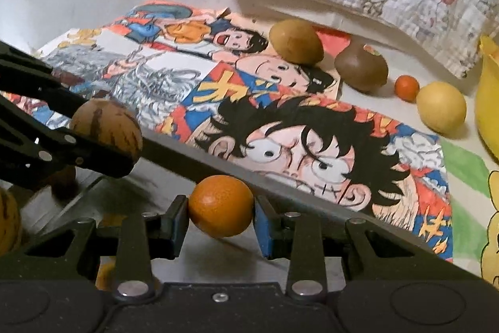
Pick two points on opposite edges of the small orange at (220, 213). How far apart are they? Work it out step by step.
Actual size ≈ 3.0 cm
Endpoints: (220, 175), (220, 237)
Apparent size = 237 − 175 = 62 px
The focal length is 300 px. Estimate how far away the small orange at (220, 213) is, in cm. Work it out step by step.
Depth = focal length × actual size ÷ apparent size = 300 × 3.0 ÷ 62 = 14.5 cm
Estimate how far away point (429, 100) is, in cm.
26.2
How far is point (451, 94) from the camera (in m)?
0.24
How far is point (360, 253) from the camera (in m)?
0.07
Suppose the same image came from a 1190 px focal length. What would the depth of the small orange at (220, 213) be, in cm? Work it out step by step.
Depth = focal length × actual size ÷ apparent size = 1190 × 3.0 ÷ 62 = 57.6 cm
